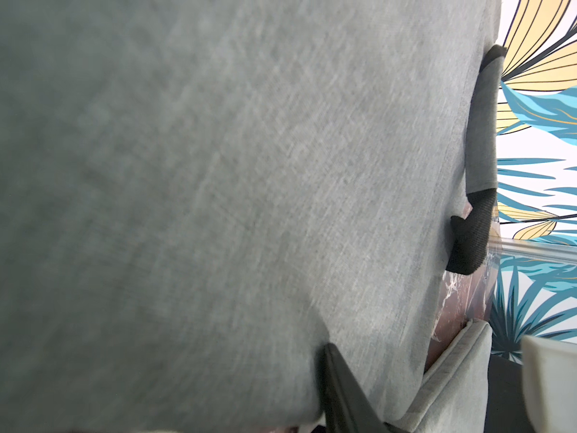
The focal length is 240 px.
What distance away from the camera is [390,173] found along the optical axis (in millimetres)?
109

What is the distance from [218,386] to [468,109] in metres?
0.263

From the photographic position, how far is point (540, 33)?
1.061 ft

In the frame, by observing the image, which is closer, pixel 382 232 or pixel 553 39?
pixel 382 232

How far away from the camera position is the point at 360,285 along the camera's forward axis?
0.104 meters

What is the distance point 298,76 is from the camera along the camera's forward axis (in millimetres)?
64

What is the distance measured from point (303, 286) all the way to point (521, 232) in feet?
2.882

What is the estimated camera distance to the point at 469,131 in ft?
0.720

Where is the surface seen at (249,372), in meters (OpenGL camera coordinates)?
(-0.011, -0.042, -0.069)

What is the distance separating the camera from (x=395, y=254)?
12.4cm

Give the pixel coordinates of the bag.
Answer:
(201,187)

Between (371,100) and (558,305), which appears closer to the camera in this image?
(371,100)

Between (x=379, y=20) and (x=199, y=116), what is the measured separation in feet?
0.245

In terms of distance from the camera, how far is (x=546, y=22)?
312 millimetres

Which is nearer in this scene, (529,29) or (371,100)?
(371,100)

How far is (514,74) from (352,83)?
0.466m

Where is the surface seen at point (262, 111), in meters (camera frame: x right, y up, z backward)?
(-0.006, 0.024, -0.059)

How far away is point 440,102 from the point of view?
0.144m
